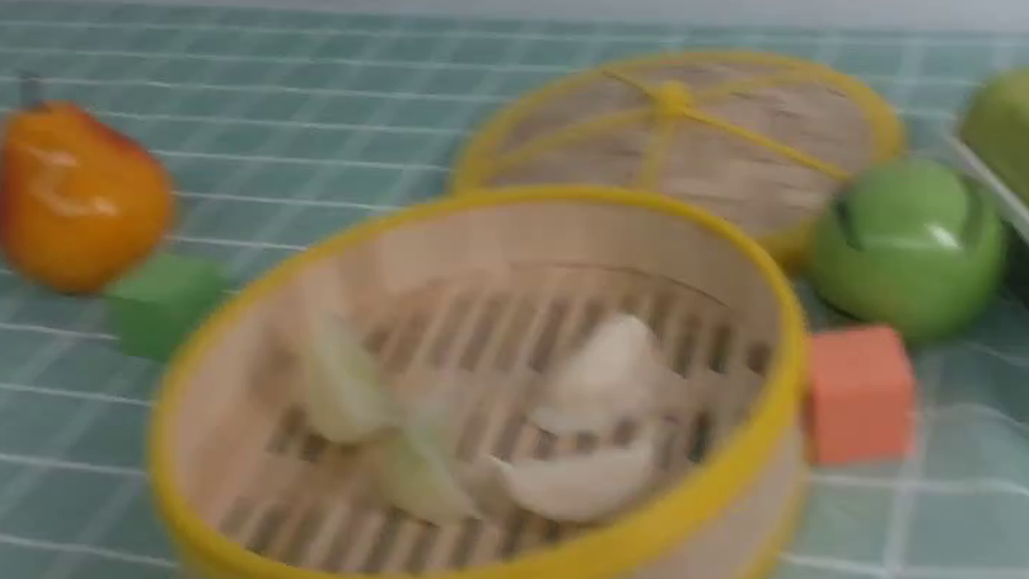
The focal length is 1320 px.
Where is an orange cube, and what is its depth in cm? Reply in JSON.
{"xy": [858, 412], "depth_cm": 46.6}
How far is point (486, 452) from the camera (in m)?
0.468
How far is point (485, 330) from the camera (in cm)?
53.3
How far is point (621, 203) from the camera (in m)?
0.533
